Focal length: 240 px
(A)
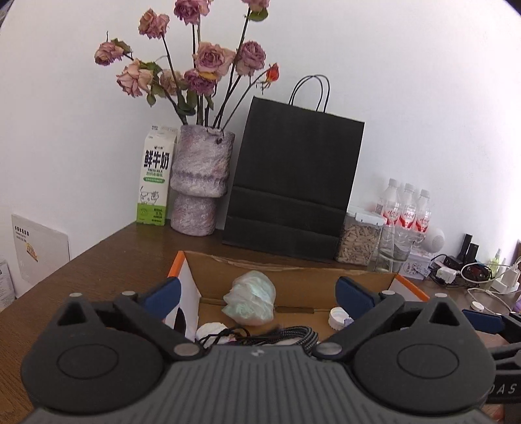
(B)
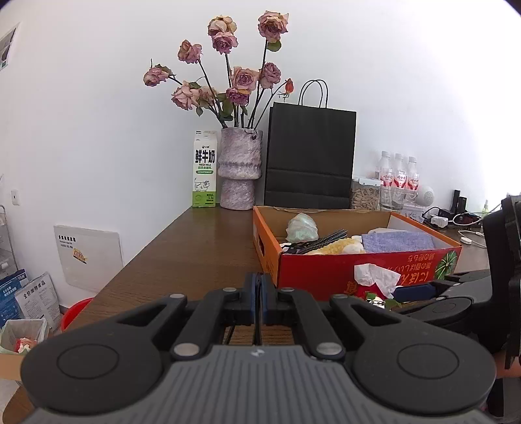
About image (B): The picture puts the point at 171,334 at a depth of 73 mm.
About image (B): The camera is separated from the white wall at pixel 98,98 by 730 mm.
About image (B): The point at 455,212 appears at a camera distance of 785 mm.
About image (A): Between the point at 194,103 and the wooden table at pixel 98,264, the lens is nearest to the wooden table at pixel 98,264.
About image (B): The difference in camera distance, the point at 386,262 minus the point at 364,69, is -420 mm.
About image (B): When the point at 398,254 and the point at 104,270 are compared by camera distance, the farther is the point at 104,270.
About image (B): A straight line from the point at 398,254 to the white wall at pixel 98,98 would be 1078 mm long.
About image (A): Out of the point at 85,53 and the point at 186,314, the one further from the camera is the point at 85,53.
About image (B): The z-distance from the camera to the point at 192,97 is 545 mm.
